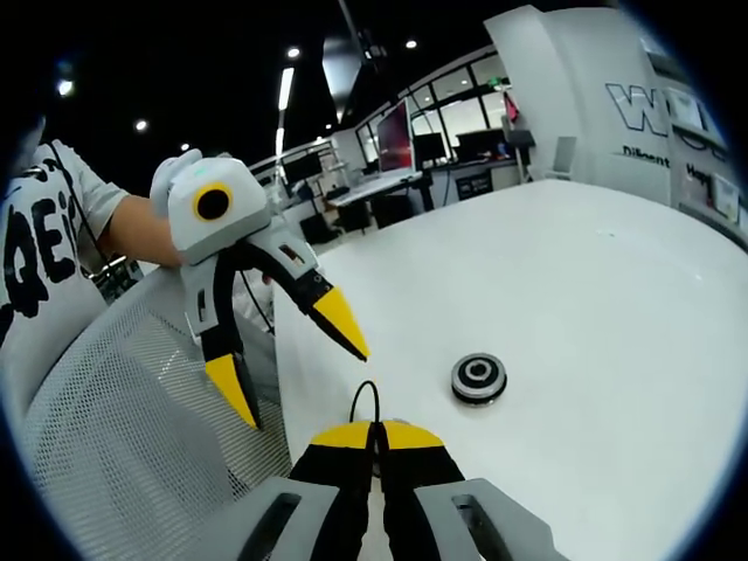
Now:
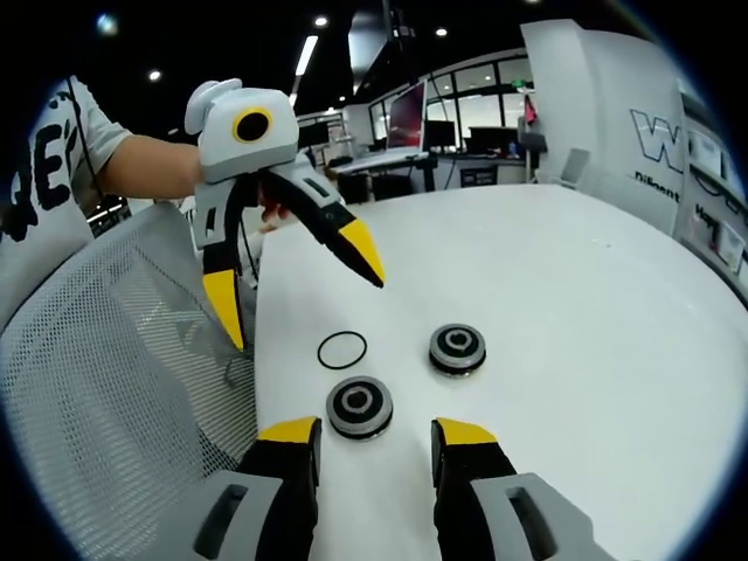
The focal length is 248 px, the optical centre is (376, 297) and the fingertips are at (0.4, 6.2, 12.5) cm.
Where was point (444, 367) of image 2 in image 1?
[468, 399]
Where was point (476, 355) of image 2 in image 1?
[497, 383]
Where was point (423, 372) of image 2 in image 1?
[448, 406]
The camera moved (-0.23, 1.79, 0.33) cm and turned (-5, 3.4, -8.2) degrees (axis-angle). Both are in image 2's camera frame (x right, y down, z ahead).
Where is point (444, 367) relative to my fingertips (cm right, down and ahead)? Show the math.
Same point in image 1: (468, 399)
Lens distortion: too large to triangulate
Depth ≈ 16.5 cm
Right of the camera ≈ 4.8 cm
Down from the camera ≈ 4.9 cm
Offset = (right, down, depth) − fingertips = (4.8, 4.9, 16.5) − (0.4, 6.2, 12.5) = (4.4, -1.3, 4.0) cm
Between the fingers? no
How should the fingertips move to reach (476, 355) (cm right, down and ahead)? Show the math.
Same point in image 1: (497, 383)
Lens distortion: too large to triangulate
Depth ≈ 15.9 cm
Right of the camera ≈ 6.9 cm
Down from the camera ≈ 4.0 cm
Offset = (right, down, depth) − fingertips = (6.9, 4.0, 15.9) − (0.4, 6.2, 12.5) = (6.5, -2.2, 3.4) cm
Between the fingers? no
